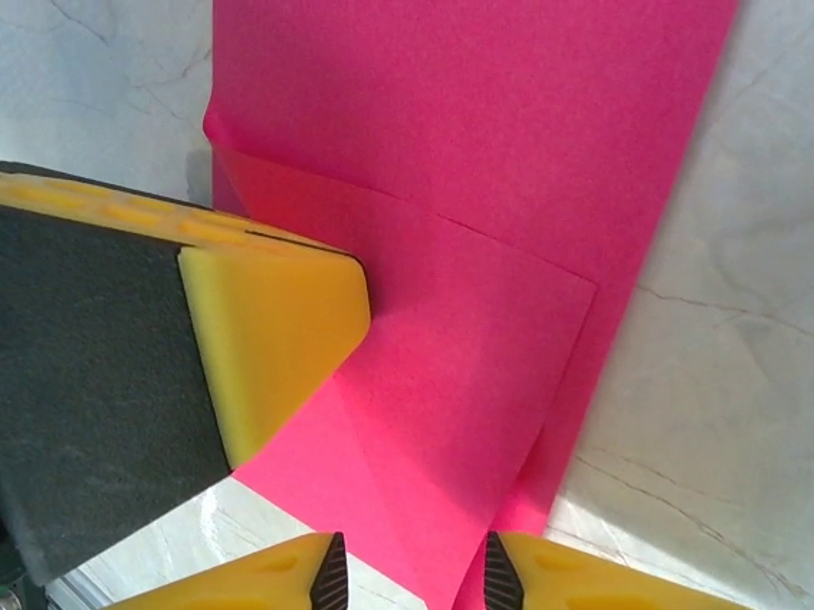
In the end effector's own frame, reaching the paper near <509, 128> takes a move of one centimetre to the right, six centimetres up and three centimetres forward.
